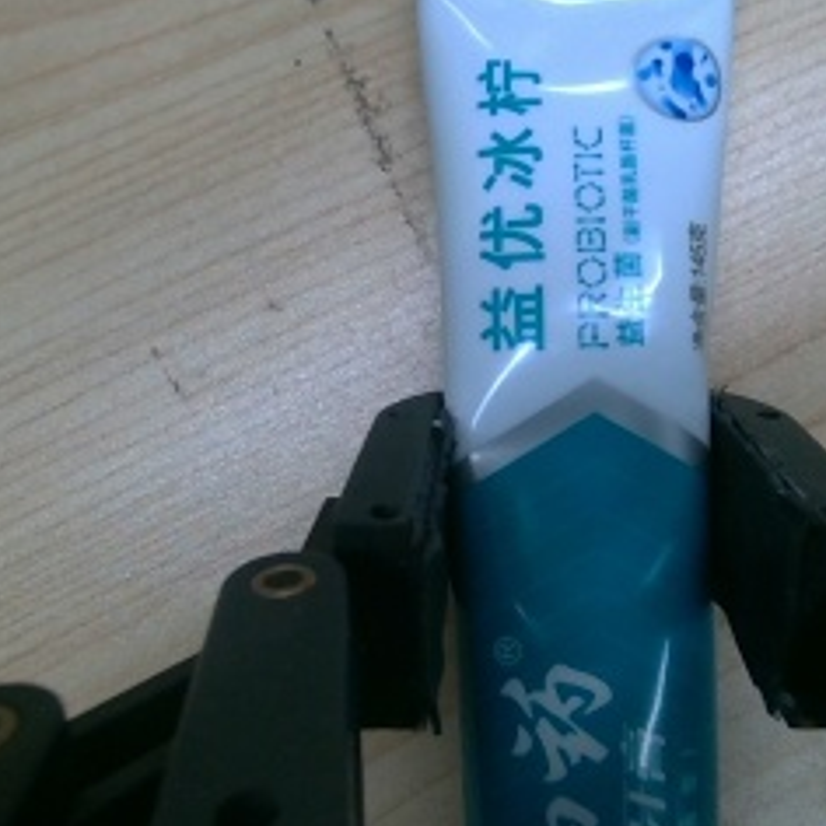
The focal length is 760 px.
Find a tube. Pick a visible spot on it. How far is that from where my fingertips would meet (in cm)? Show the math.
Where the fingertips would meet: at (562, 463), depth: about 11.4 cm
Tube: at (575, 78), depth: about 8.4 cm
Forward = object depth - fingertip depth = 8.4 - 11.4 = -3.0 cm
Right of the fingertips: about -0.1 cm
Down from the fingertips: about -4.5 cm
Straight-line distance = sqrt(forward^2 + right^2 + down^2) = sqrt((-3.0)^2 + (-0.1)^2 + (-4.5)^2) = 5.4 cm
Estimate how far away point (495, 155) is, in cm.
8.5
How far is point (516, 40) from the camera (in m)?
0.085
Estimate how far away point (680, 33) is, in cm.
8.5
